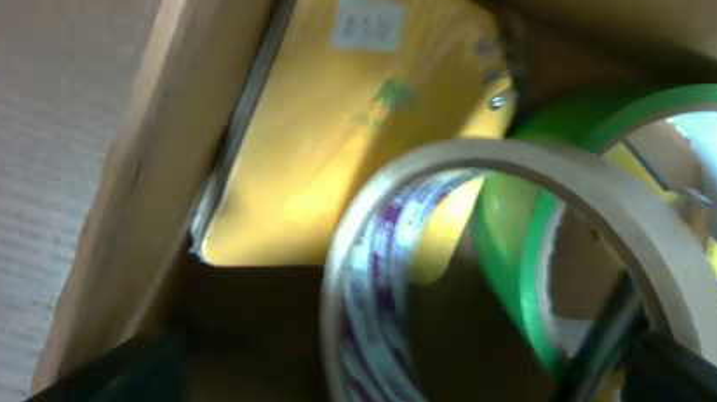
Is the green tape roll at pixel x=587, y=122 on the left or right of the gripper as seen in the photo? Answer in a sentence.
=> The green tape roll at pixel x=587, y=122 lies to the gripper's right.
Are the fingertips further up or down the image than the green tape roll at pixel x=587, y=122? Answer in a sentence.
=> The fingertips are further down in the image.
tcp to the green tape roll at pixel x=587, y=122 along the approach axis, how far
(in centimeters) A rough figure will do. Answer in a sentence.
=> Along where the gripper points, the separation between its tips and the green tape roll at pixel x=587, y=122 is 6 centimeters.
